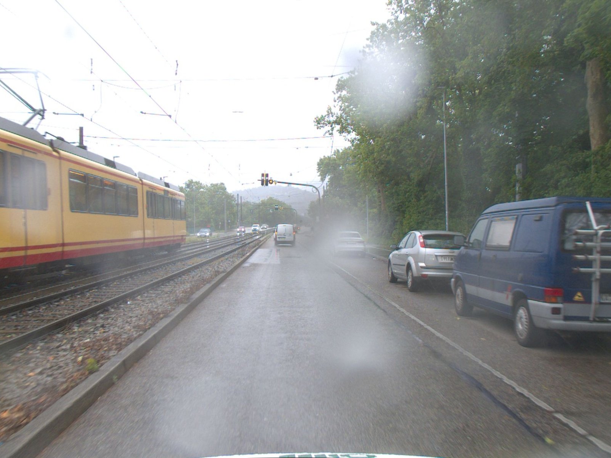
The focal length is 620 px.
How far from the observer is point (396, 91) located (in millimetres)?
38016

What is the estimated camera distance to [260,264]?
2576 centimetres

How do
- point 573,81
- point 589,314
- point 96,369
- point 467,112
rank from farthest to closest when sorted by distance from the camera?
point 467,112 → point 573,81 → point 589,314 → point 96,369

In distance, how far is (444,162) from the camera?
41324 mm

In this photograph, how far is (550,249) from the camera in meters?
7.93

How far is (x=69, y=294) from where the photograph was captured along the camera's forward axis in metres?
13.7

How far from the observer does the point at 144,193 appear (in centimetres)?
2608

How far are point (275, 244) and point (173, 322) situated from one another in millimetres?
41674

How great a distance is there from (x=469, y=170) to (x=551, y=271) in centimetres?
2391

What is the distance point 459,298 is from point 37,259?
32.3 feet

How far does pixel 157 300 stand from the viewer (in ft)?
40.5

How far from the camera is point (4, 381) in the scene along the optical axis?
595 cm

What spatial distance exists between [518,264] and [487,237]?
201 centimetres

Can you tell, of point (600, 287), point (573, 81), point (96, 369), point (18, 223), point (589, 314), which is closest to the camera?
point (96, 369)

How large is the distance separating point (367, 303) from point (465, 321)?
105 inches

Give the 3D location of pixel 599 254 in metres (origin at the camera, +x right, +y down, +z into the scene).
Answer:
(3.59, 0.30, 7.58)

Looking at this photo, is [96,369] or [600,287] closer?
[96,369]

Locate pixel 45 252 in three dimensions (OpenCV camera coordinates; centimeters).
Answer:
(-643, 56, 1513)

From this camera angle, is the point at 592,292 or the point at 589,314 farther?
the point at 592,292

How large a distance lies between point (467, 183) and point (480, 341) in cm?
2328

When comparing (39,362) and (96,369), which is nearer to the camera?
(96,369)

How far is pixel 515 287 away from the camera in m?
8.81

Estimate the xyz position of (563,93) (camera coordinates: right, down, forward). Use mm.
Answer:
(9052, -4532, 21715)
